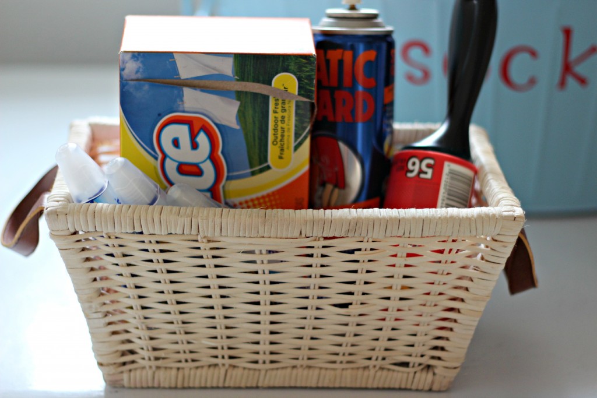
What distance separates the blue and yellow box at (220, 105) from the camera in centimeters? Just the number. 49.4
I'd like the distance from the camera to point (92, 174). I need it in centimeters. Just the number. 48.8
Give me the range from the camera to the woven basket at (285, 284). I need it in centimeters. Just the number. 49.8
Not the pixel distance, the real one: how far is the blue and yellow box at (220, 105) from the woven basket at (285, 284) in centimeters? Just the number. 11.2
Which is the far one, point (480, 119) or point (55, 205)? point (480, 119)
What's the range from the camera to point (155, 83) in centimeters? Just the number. 48.7
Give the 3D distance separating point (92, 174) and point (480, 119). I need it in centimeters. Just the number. 34.0
